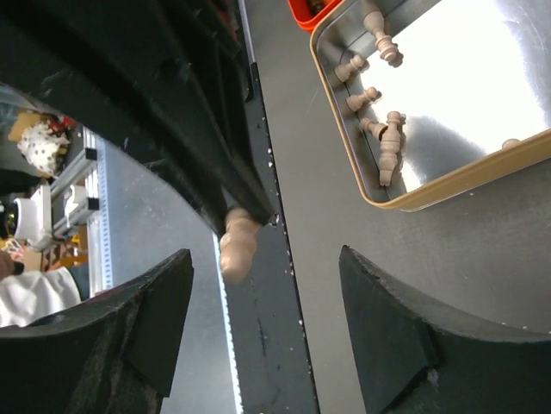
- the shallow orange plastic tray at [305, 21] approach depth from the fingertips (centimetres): 27.2
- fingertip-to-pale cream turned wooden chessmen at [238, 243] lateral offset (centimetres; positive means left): +1.1
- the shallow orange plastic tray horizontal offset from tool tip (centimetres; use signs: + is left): -3.4
